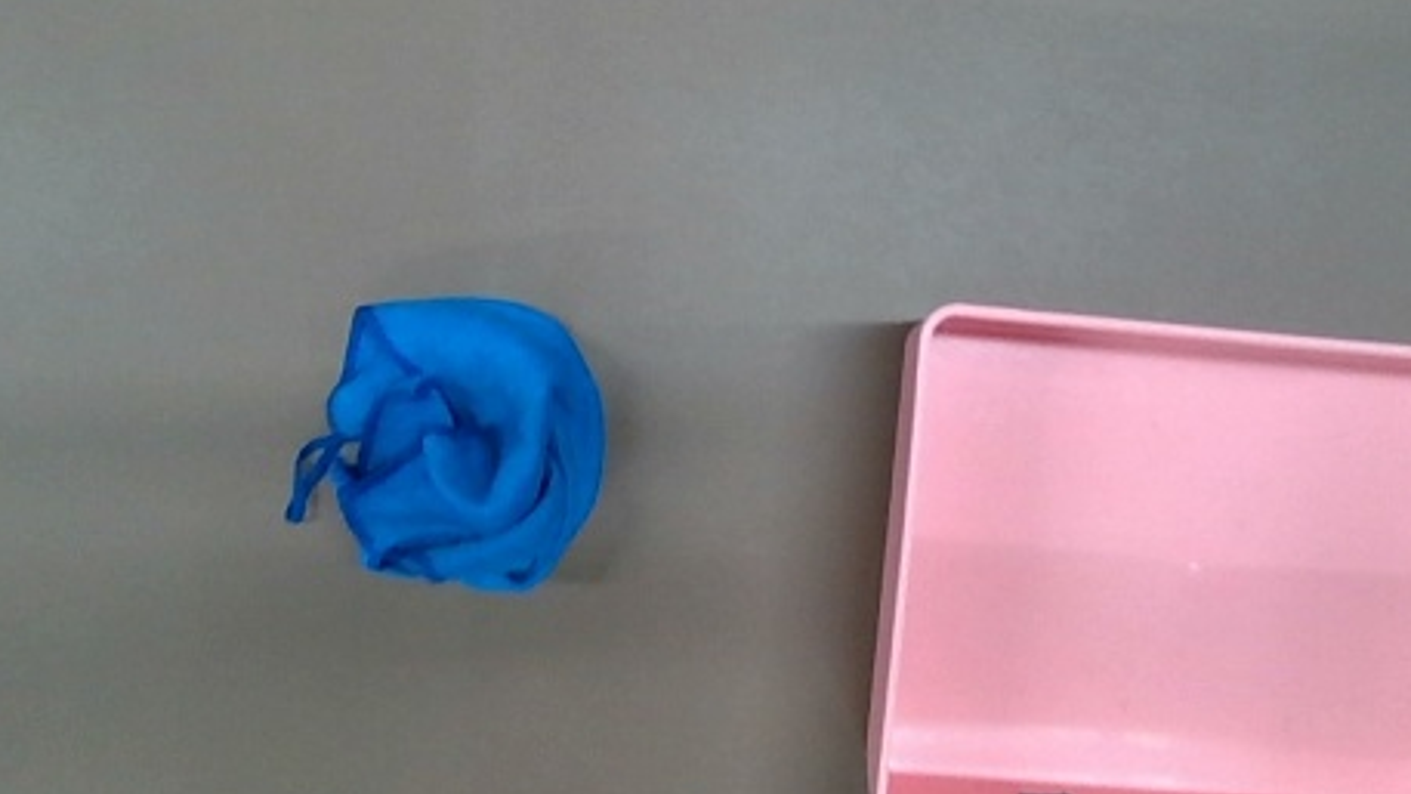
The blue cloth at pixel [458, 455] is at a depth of 0.53 metres.
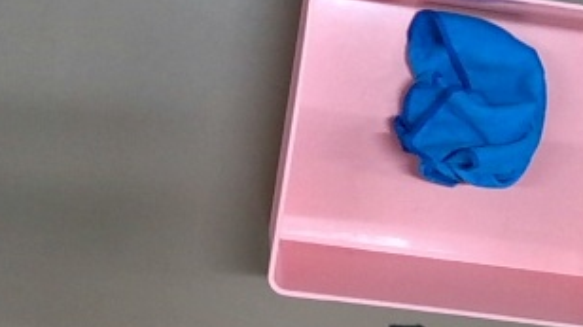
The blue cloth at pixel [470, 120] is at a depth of 0.58 metres.
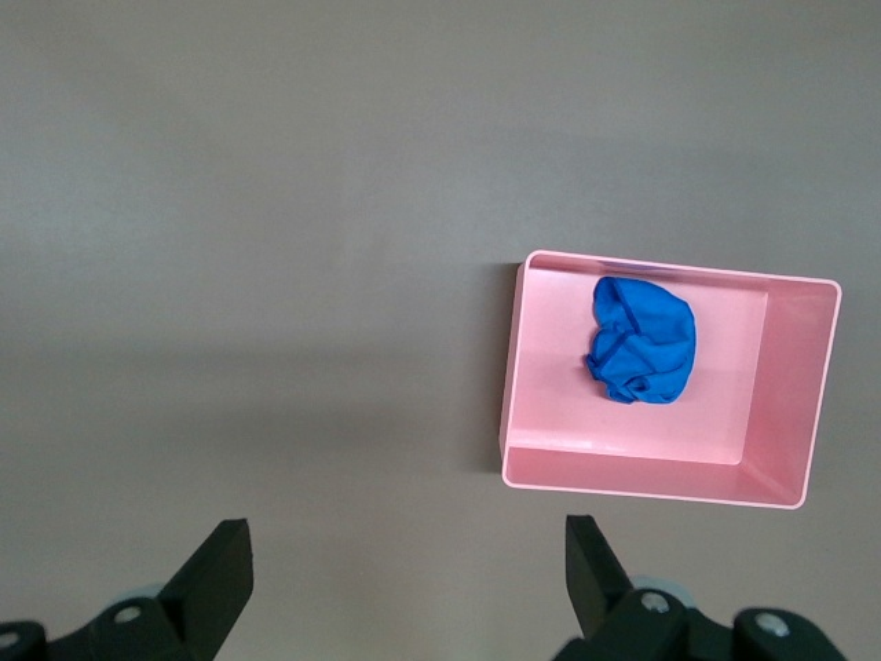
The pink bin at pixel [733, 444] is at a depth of 0.65 metres.
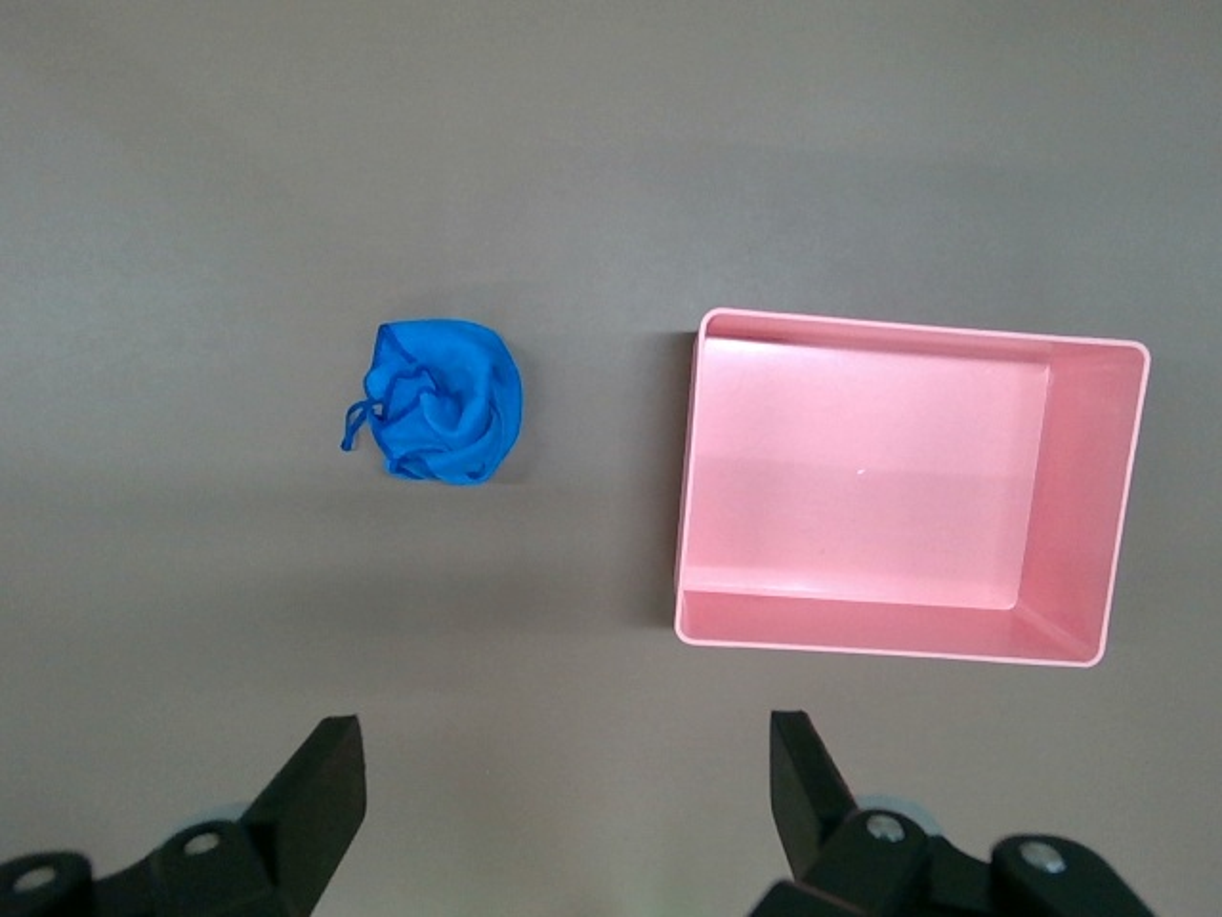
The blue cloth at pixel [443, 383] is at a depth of 0.59 metres.
